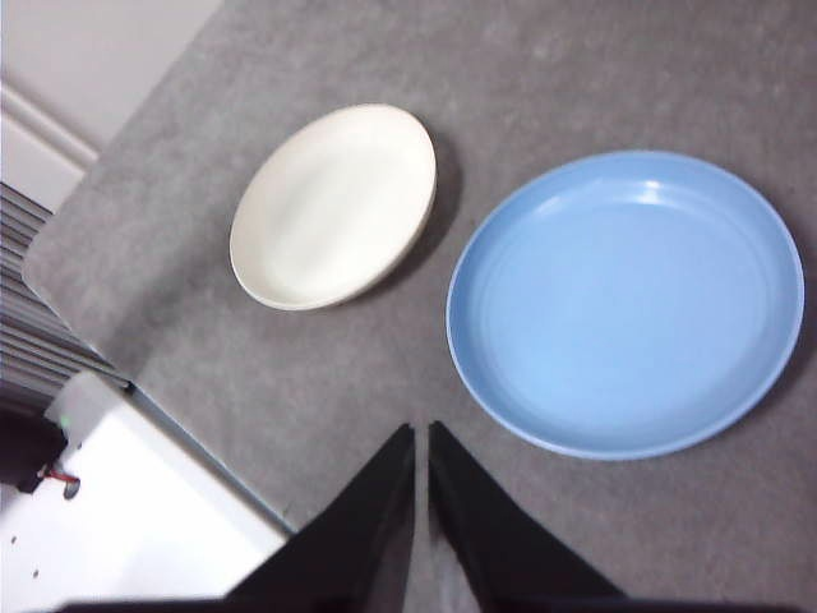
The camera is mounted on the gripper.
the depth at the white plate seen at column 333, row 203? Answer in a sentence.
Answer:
The camera depth at the white plate is 20.0 inches.
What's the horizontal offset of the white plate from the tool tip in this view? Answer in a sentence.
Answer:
In the left-right direction, the white plate is displaced from the claw by 2.9 inches to the left.
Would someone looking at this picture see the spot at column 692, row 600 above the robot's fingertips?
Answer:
No.
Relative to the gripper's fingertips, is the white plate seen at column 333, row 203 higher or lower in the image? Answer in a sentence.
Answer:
In the image, the white plate seen at column 333, row 203 appears higher than the gripper's fingertips.
